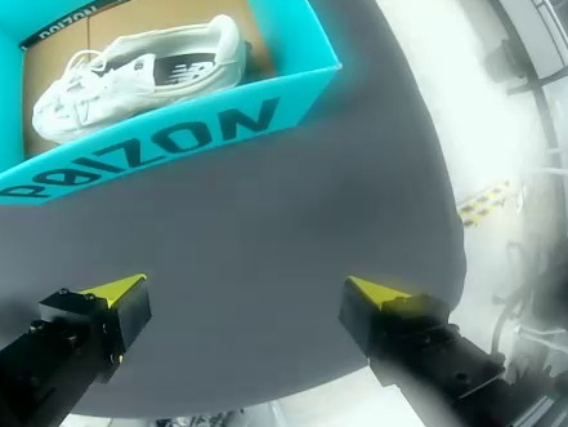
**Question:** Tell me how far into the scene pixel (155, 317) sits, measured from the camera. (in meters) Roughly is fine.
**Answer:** Approximately 0.31 m.

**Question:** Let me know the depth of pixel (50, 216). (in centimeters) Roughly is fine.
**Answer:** Approximately 28 cm.

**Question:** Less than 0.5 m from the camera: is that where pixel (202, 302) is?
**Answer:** Yes.

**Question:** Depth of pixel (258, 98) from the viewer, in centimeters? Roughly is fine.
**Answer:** Approximately 19 cm.

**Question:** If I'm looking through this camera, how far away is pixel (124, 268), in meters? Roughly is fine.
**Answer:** Approximately 0.30 m.

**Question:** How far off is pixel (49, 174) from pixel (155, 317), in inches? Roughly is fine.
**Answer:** Approximately 9 in.

